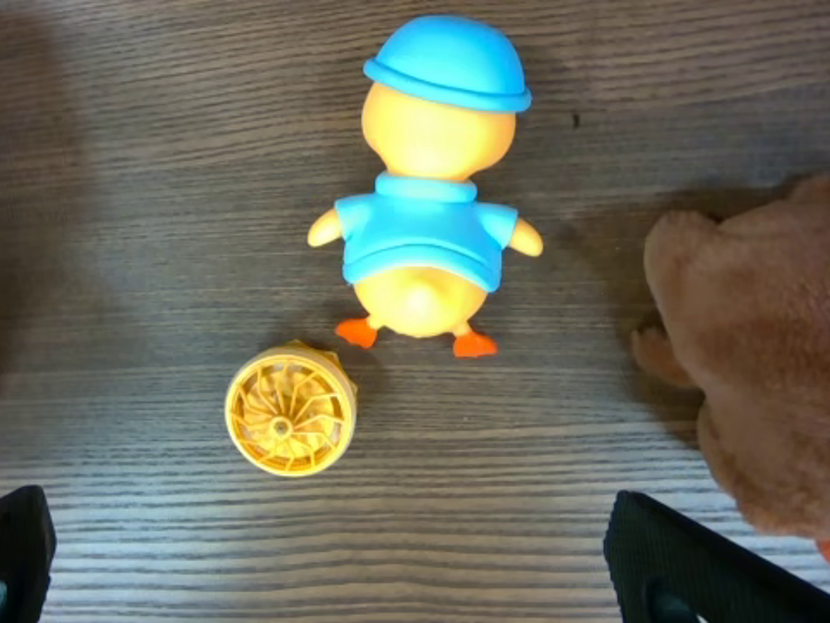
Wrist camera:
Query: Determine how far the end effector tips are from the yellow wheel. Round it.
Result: approx. 12cm
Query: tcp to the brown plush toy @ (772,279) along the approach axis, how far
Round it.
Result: approx. 7cm
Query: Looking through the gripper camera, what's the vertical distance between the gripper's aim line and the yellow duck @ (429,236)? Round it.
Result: up by 2cm
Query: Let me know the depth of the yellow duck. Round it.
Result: approx. 18cm
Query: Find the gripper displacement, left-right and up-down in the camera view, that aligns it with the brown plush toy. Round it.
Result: right by 12cm, then up by 2cm
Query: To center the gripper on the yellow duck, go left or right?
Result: right
